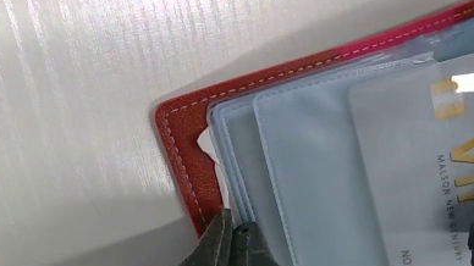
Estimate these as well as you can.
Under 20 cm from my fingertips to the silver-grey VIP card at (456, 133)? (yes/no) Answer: Yes
